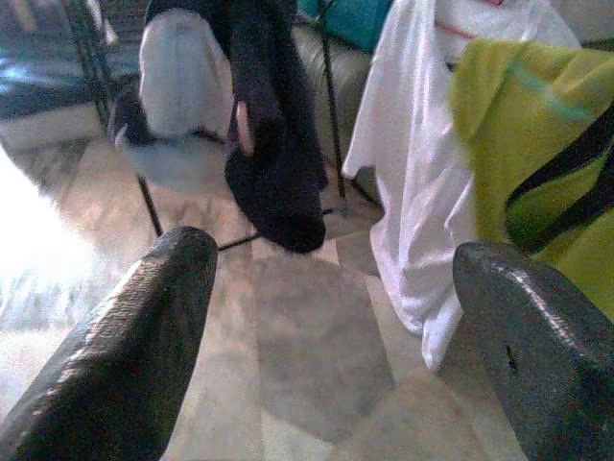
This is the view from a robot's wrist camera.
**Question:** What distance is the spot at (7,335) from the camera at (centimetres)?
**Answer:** around 88.1 cm

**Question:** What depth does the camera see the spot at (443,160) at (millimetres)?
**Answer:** around 627 mm

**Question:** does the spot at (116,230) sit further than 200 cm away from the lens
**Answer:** no

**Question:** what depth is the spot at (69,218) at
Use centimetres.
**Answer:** around 117.3 cm

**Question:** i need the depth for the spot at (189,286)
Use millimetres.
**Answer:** around 77 mm

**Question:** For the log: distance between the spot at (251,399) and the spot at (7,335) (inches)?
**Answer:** around 22.8 in

